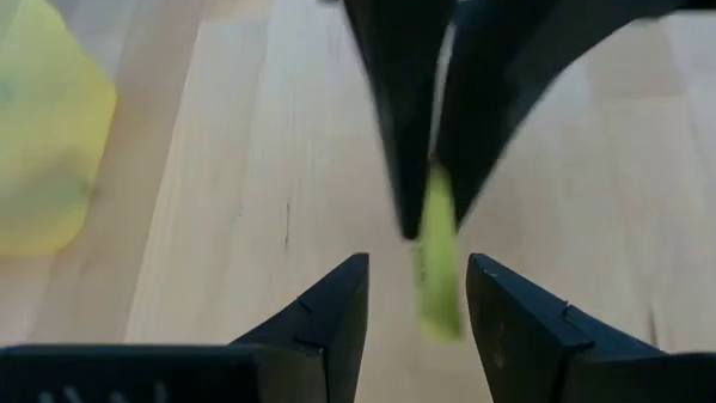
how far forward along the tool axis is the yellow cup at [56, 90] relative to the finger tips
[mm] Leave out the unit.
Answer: 104
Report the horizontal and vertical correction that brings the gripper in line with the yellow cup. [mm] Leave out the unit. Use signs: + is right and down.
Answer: (-177, -45)
